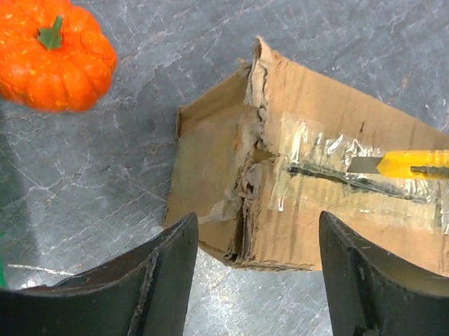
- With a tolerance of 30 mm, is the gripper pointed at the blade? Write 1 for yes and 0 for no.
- 0
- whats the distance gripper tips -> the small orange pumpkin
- Around 171 mm.
